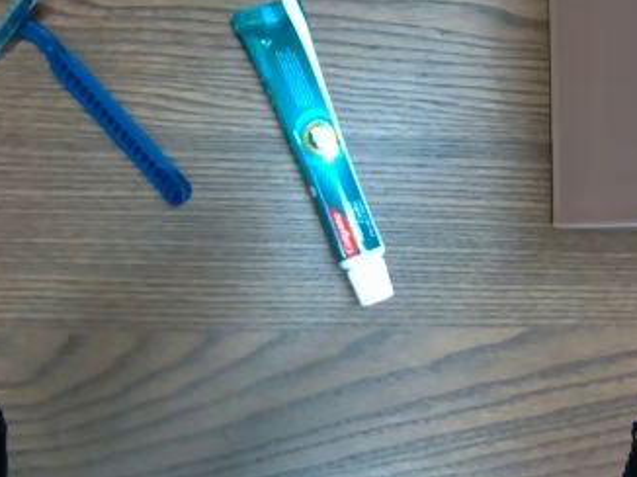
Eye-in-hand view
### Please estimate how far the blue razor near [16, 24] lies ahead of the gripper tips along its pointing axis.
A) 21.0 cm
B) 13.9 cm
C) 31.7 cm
A

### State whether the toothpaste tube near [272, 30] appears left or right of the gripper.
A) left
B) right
A

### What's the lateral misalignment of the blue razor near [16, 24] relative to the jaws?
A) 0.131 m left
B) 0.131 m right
A

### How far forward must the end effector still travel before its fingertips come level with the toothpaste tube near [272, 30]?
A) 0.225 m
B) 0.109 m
A

